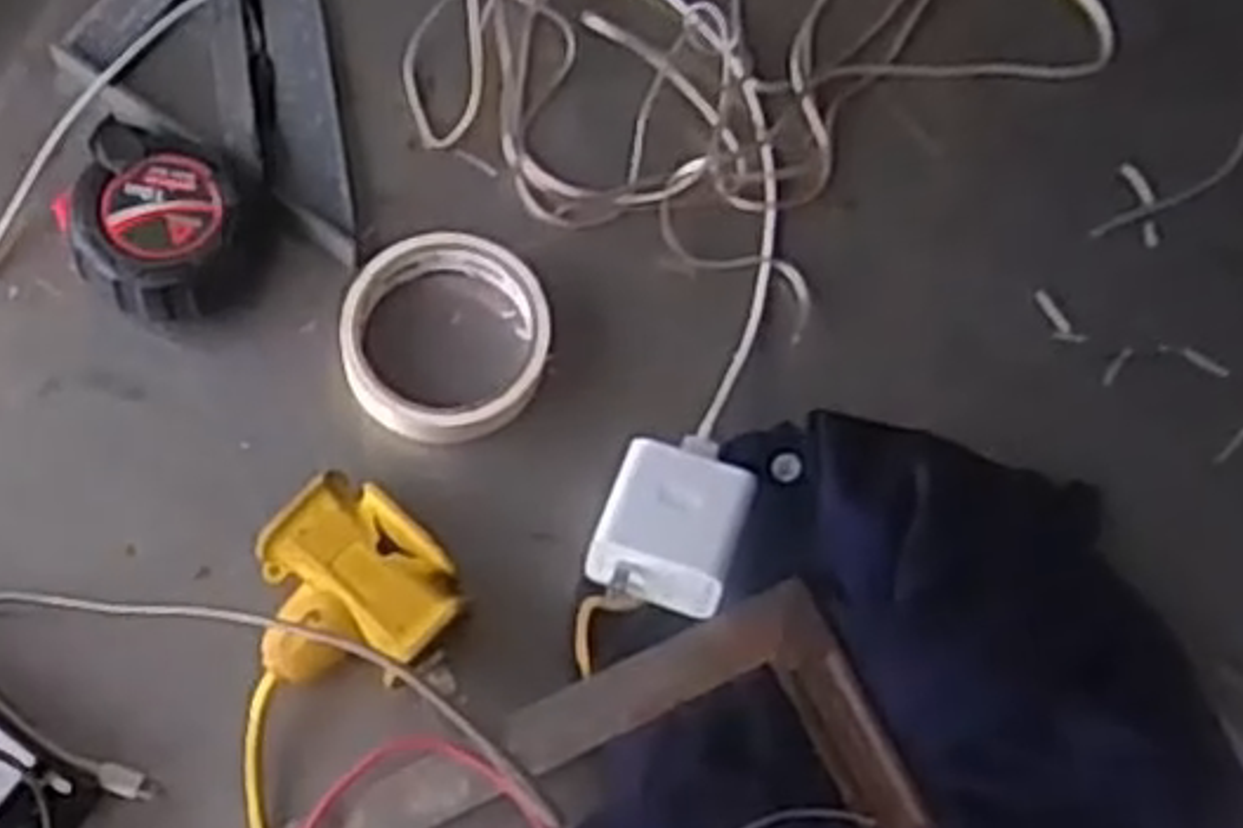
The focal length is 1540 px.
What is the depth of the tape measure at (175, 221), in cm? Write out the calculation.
Opposite edges: (61, 196), (254, 277)
Actual size ~ 9.2 cm
Size in the image = sqrt((254 - 61)**2 + (277 - 196)**2) = 209 px
Distance = focal length * actual size / size in the image = 1540 * 9.2 / 209 = 67.8 cm
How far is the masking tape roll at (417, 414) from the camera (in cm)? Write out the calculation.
Opposite edges: (445, 231), (445, 448)
Actual size ~ 9.4 cm
Size in the image = 448 - 231 = 217 px
Distance = focal length * actual size / size in the image = 1540 * 9.4 / 217 = 66.7 cm
